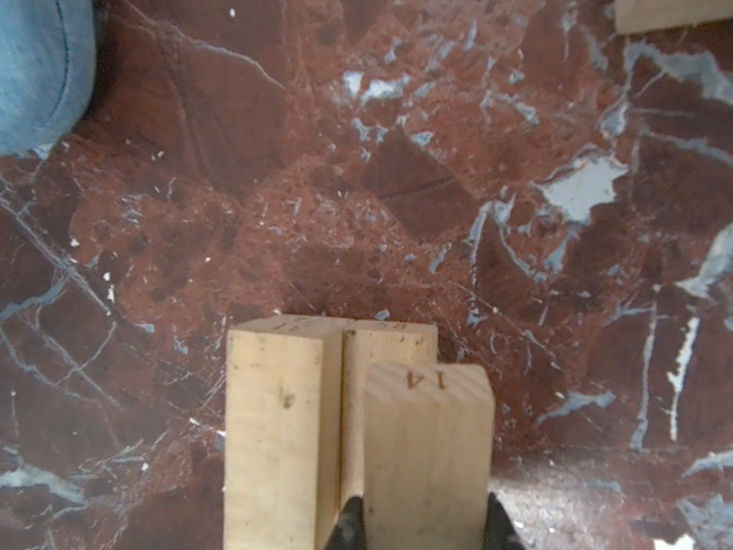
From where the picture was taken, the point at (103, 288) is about 0.149 m away.
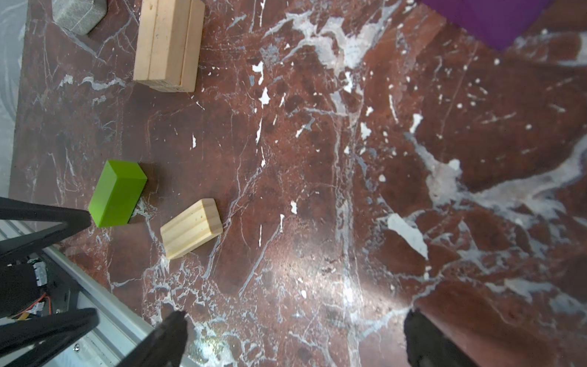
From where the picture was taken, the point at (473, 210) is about 0.128 m away.
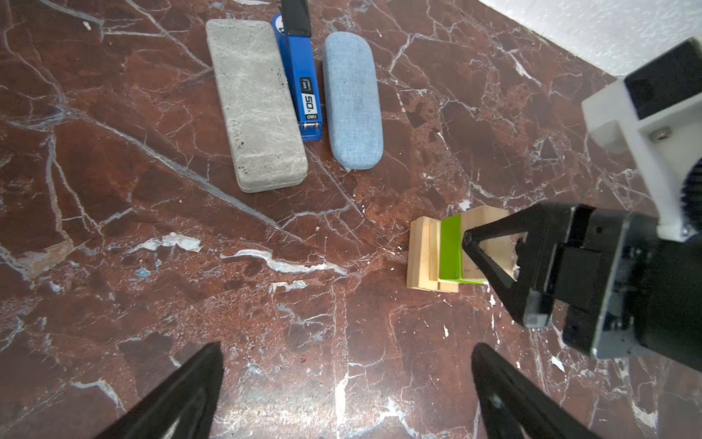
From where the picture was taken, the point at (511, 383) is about 0.072 m away.
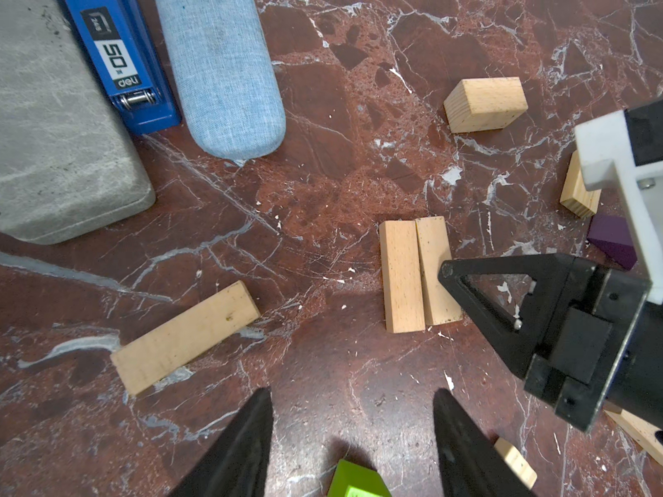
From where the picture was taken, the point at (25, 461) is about 0.163 m away.
